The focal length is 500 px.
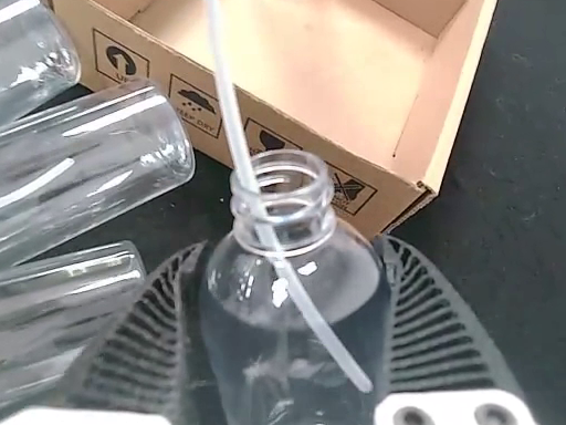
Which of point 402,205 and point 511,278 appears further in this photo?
point 511,278

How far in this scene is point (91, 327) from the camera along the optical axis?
7.00 inches

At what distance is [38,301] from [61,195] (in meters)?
0.037

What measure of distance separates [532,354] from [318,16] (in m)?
0.209

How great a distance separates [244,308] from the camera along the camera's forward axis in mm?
116

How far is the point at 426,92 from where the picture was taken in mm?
264

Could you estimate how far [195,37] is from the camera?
0.838 feet

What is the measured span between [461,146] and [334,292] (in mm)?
182

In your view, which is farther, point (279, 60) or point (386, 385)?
point (279, 60)

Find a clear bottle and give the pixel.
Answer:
(287, 312)

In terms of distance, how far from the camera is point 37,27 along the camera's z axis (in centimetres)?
19.3

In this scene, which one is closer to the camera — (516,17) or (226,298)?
(226,298)

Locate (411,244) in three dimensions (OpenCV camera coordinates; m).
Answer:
(0.059, 0.014, 0.229)

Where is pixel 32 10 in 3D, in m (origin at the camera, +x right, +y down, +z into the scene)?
(-0.094, -0.076, 0.191)

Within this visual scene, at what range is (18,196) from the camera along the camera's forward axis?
0.179 m

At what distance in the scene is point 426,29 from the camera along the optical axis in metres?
0.311

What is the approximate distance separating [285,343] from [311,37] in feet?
0.684

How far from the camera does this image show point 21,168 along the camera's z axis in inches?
7.16
